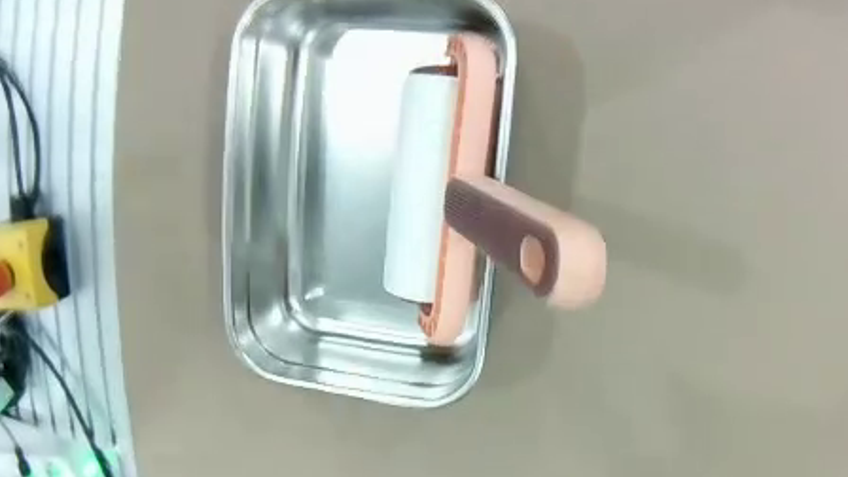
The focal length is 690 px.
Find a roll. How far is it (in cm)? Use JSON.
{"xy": [428, 97], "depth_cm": 27.4}
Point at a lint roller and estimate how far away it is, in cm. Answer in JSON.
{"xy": [546, 247], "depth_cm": 18.4}
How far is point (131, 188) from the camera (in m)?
0.35
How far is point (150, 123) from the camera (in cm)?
34.0
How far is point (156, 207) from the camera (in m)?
0.36
